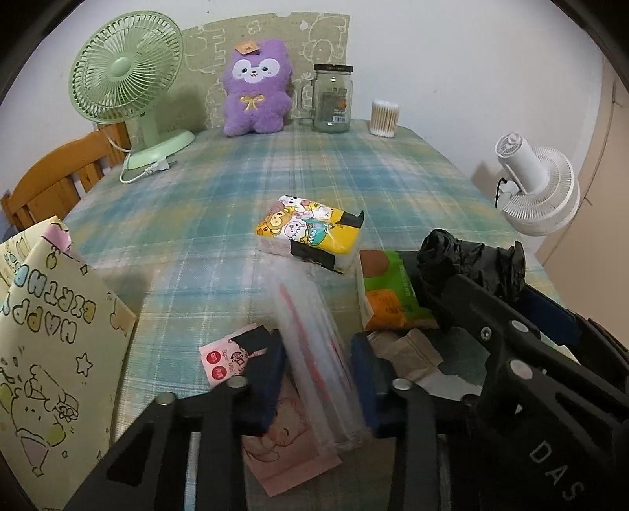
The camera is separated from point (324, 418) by 99 mm.
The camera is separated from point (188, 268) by 175 mm.
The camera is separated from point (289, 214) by 178 mm.
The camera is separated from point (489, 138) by 496 mm.
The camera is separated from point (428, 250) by 115 mm.
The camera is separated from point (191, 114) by 424 mm.
